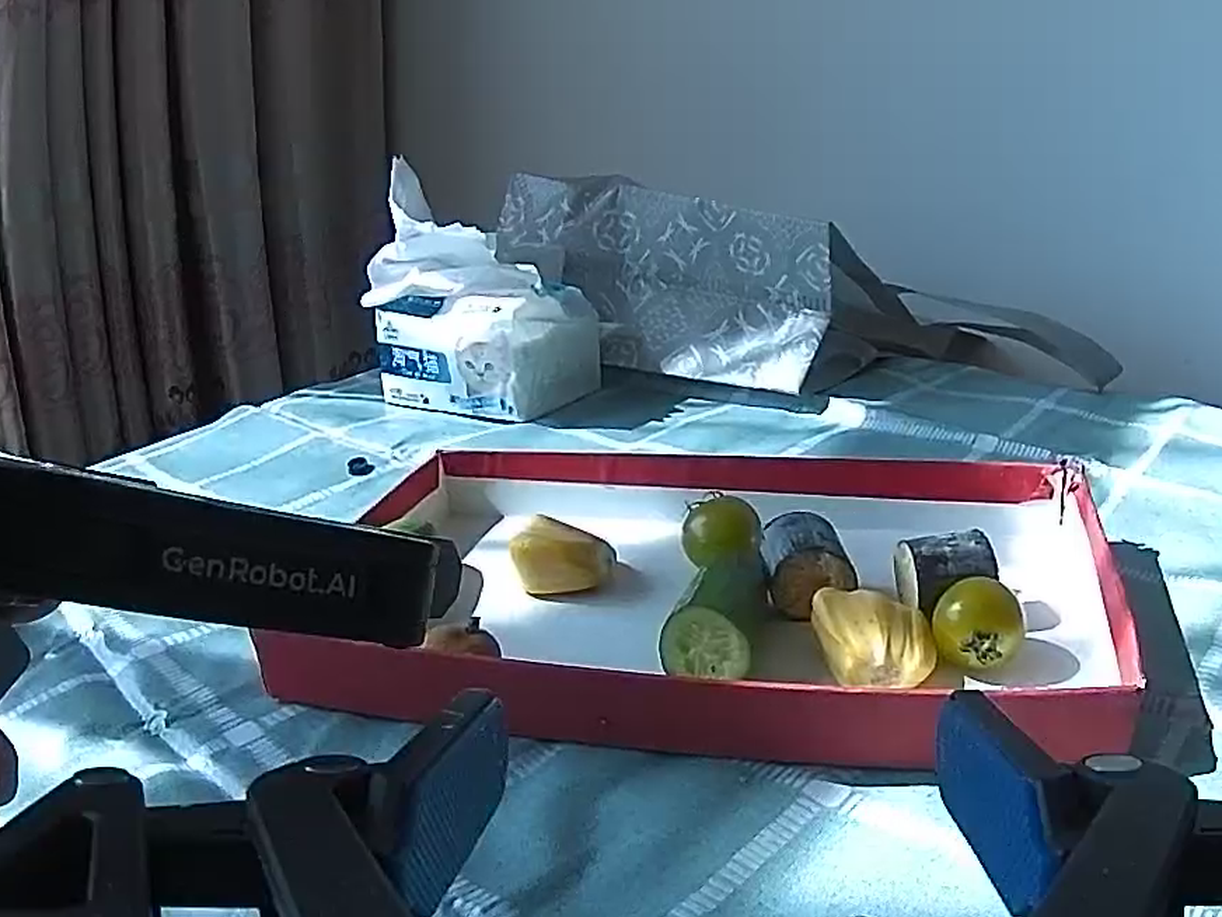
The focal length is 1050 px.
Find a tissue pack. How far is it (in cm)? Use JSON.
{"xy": [479, 352], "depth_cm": 66.4}
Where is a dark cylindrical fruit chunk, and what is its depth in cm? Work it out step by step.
Position in the image: (924, 567)
Edge pixels: (895, 583), (995, 558)
Apparent span = √((995 − 895)² + (583 − 558)²) = 103 px
Physical span ≈ 4.1 cm
Depth = focal length × physical span / apparent span = 1050 × 4.1 / 103 = 41.8 cm
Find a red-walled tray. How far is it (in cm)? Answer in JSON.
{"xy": [1040, 509], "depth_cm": 47.7}
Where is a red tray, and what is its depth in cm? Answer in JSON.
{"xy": [814, 725], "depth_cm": 32.6}
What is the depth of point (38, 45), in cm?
85.8
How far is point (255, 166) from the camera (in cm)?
109.4
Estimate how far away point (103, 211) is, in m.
0.99
